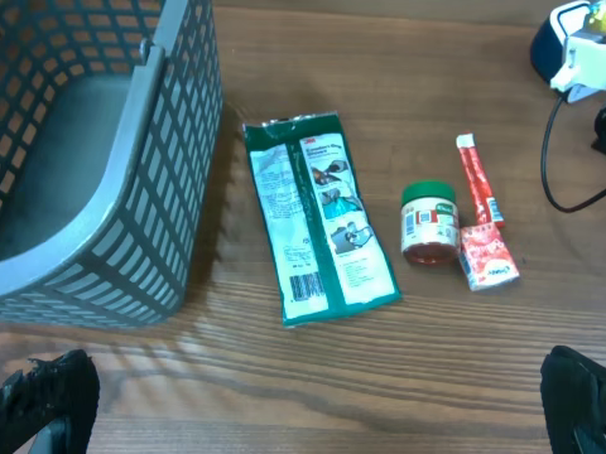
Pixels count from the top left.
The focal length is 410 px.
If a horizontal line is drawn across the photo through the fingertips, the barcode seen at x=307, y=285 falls above it.
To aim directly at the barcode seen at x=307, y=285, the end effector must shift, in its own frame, down.
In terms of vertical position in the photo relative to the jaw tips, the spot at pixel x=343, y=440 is further down.
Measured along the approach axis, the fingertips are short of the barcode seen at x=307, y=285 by 325 millimeters.
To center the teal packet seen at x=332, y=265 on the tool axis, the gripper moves 4 millimeters to the right and 182 millimeters down.
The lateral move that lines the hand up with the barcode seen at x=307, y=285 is 25 millimeters to the left.
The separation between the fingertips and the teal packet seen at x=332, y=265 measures 391 millimeters.
